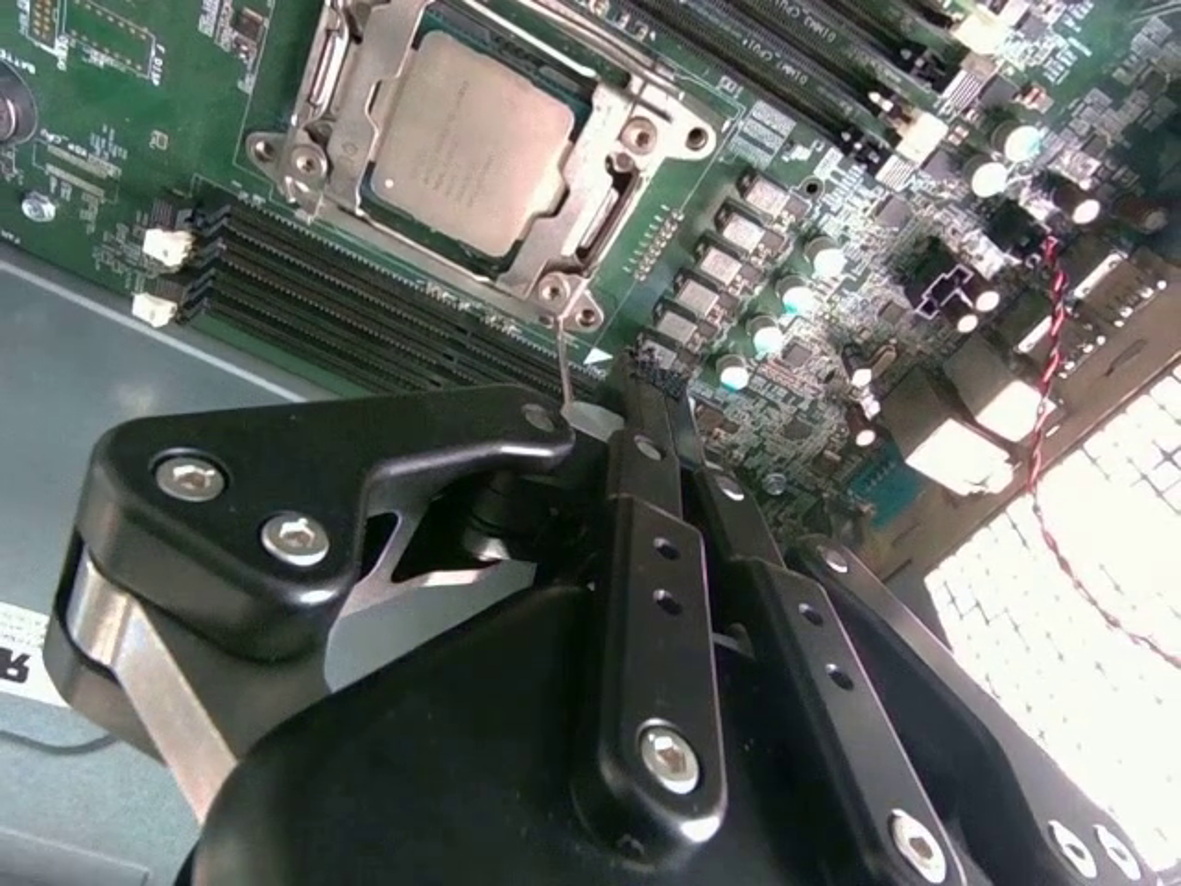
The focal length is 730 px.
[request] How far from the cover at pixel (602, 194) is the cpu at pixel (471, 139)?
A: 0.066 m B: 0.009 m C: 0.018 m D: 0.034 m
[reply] D
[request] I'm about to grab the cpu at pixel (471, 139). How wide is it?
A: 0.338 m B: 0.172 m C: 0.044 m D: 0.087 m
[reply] C
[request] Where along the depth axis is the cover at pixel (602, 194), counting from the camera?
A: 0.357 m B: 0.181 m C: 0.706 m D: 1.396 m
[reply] B
